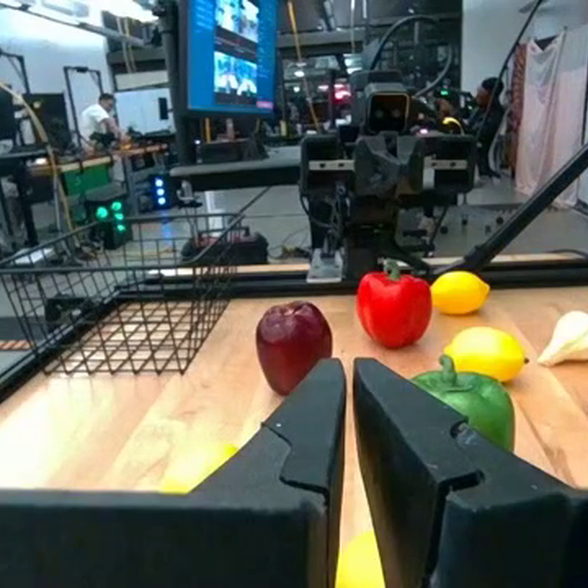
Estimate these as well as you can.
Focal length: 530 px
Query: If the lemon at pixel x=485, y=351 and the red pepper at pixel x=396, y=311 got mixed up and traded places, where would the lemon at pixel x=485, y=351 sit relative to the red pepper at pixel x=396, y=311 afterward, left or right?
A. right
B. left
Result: B
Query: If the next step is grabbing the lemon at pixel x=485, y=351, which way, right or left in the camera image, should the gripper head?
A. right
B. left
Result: A
